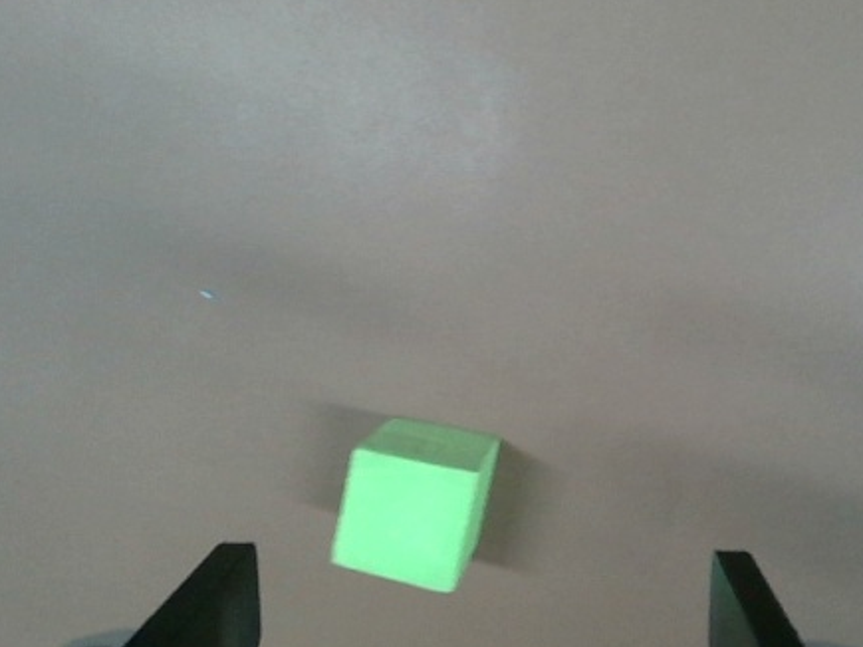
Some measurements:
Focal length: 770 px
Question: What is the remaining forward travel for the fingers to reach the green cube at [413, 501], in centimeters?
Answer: 18.7 centimeters.

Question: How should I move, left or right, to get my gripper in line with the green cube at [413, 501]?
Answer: Left.

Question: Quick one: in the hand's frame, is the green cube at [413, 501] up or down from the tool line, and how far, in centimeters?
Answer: 4.8 centimeters down.

